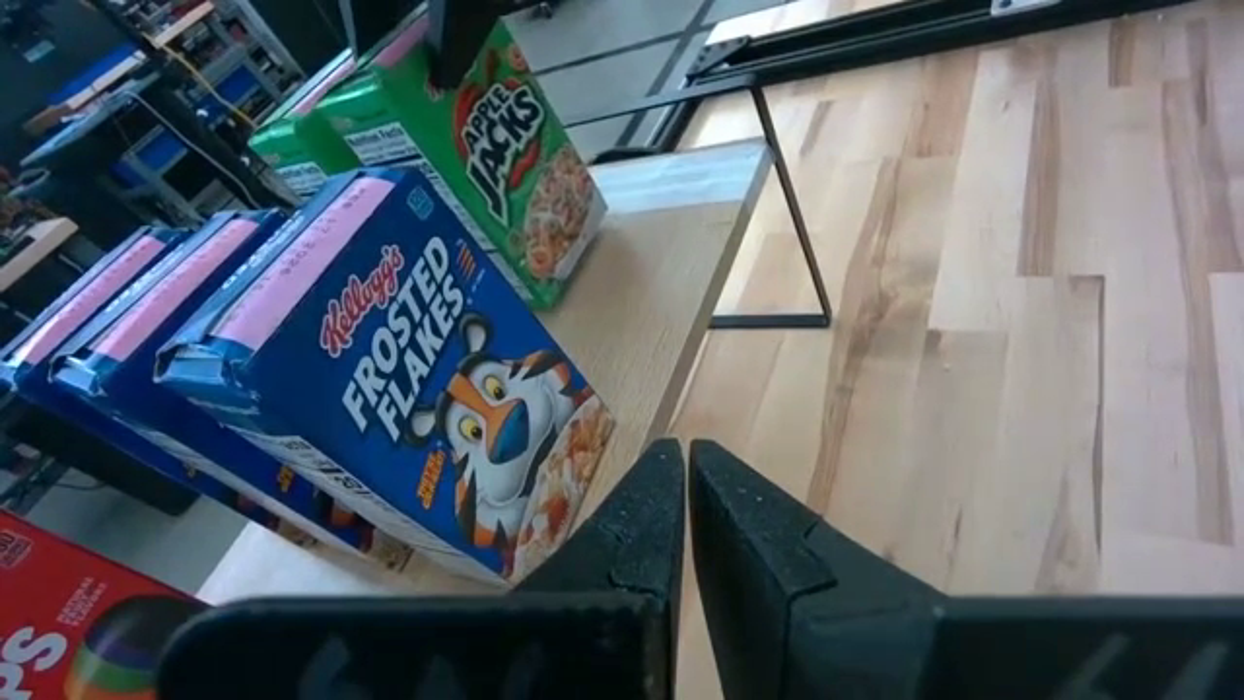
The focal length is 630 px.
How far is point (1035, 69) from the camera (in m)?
0.489
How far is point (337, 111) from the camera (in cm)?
23.9
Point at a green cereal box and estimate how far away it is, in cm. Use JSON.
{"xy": [477, 133], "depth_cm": 25.5}
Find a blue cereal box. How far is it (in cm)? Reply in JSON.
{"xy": [370, 352], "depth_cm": 15.3}
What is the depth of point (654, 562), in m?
0.064
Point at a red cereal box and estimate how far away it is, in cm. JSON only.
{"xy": [92, 615], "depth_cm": 15.7}
